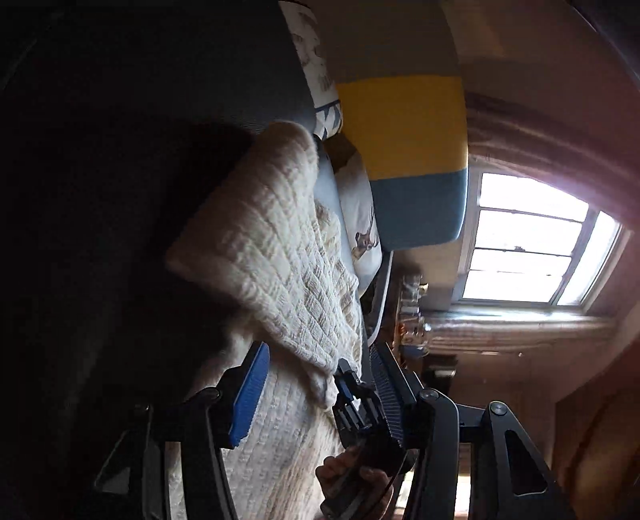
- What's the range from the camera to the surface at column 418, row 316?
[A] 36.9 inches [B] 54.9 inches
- B
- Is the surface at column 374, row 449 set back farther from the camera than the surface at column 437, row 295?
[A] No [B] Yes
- A
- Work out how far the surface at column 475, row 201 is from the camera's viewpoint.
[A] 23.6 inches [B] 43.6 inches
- B
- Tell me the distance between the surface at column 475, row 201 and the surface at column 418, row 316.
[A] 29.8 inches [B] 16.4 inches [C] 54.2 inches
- A
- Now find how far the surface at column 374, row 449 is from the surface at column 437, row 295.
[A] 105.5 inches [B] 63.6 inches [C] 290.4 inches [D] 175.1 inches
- B
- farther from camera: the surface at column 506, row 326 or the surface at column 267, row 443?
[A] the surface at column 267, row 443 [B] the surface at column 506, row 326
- B
